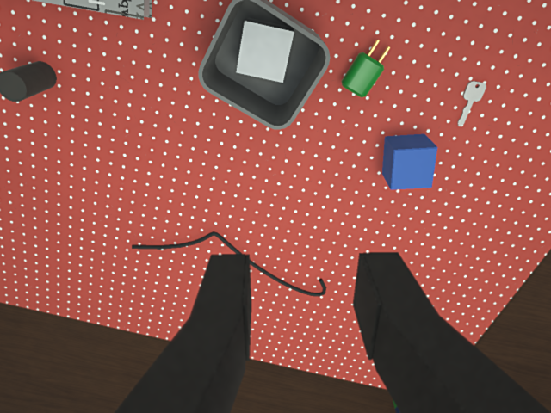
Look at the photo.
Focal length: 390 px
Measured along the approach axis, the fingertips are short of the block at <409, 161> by 0.285 metres.
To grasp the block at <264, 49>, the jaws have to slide left.
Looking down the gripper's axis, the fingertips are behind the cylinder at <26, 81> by 0.291 metres.
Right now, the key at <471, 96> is 0.382 metres from the gripper tips.
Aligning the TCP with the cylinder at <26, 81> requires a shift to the left.
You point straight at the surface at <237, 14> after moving 0.038 metres to the left and 0.054 metres up.
